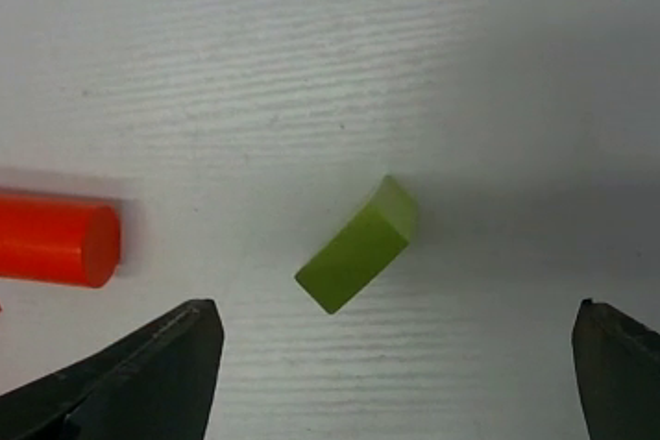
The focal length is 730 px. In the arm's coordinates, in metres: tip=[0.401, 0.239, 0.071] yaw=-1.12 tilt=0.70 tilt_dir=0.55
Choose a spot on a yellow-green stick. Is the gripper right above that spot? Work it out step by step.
Yellow-green stick: pixel (357, 244)
Spot straight below the gripper: (416, 254)
Error right in the picture: about -0.010 m
Error up in the picture: about 0.012 m
Picture right, in the arm's axes = (cos(yaw), sin(yaw)) = (cos(-1.12), sin(-1.12)) = (0.436, -0.900)
Picture up, in the arm's axes = (-sin(yaw), cos(yaw)) = (0.900, 0.436)
Move = error right * picture right + error up * picture up = -0.010 * (0.436, -0.900) + 0.012 * (0.900, 0.436) = (0.006, 0.014) m
Target = tip + move = (0.401, 0.239) + (0.006, 0.014) = (0.407, 0.253) m
Length of the move = sqrt(0.006^2 + 0.014^2) = 0.015 m
Lined up (within 0.02 m)? 0.015 < 0.02, so yes
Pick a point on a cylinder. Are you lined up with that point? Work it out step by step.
Cylinder: pixel (15, 237)
Spot straight below the gripper: (416, 254)
Error right in the picture: about -0.108 m
Error up in the picture: about 0.009 m
Picture right, in the arm's axes = (cos(yaw), sin(yaw)) = (cos(-1.12), sin(-1.12)) = (0.436, -0.900)
Picture up, in the arm's axes = (-sin(yaw), cos(yaw)) = (0.900, 0.436)
Move = error right * picture right + error up * picture up = -0.108 * (0.436, -0.900) + 0.009 * (0.900, 0.436) = (-0.039, 0.101) m
Target = tip + move = (0.401, 0.239) + (-0.039, 0.101) = (0.362, 0.340) m
Length of the move = sqrt((-0.039)^2 + 0.101^2) = 0.108 m
Lined up (within 0.02 m)? 0.108 >= 0.02, so no
